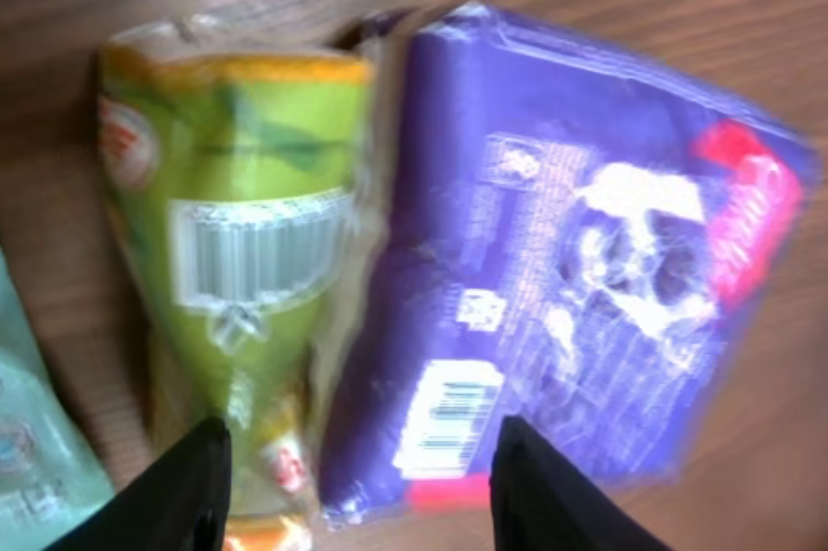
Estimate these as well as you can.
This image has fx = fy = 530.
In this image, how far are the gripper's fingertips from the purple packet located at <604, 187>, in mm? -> It measures 81 mm.
